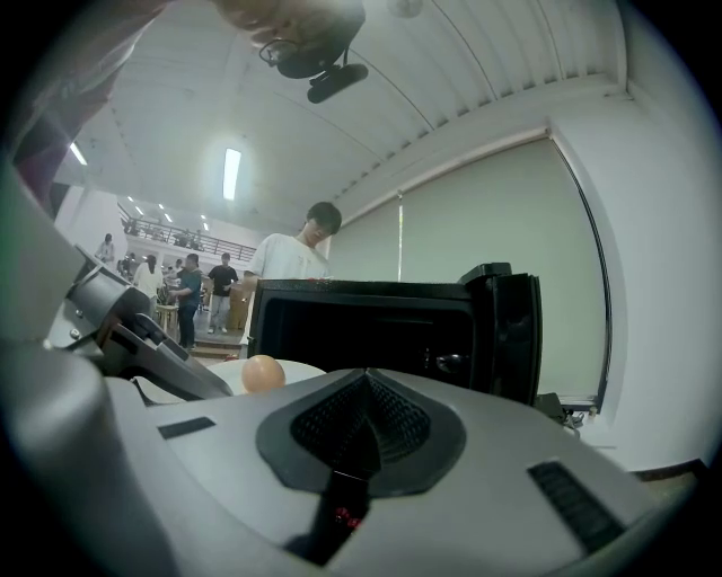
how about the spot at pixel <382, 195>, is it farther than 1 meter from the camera Yes.
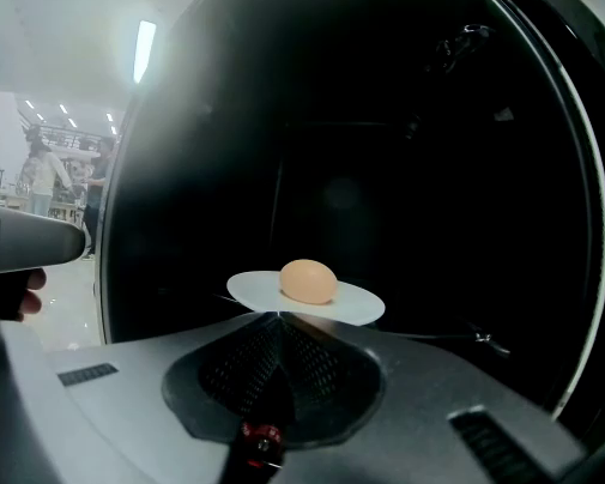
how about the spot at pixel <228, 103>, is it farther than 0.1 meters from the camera Yes.
